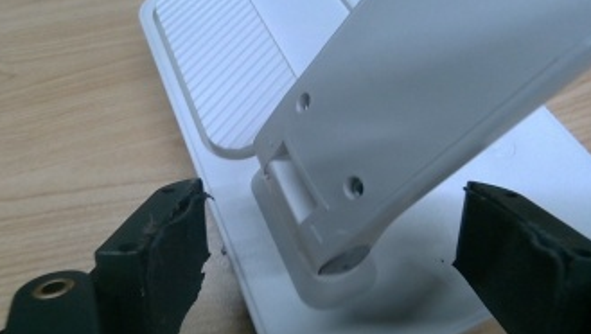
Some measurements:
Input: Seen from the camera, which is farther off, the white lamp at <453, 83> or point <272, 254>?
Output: Point <272, 254>
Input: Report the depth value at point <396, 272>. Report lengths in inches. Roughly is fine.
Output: Roughly 4 in
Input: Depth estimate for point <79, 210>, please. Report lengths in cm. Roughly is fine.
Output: Roughly 14 cm
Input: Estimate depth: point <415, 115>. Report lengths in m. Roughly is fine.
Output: Roughly 0.07 m
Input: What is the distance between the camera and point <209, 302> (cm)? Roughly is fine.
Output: Roughly 12 cm
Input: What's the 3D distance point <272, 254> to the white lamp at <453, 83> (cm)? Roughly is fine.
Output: Roughly 7 cm
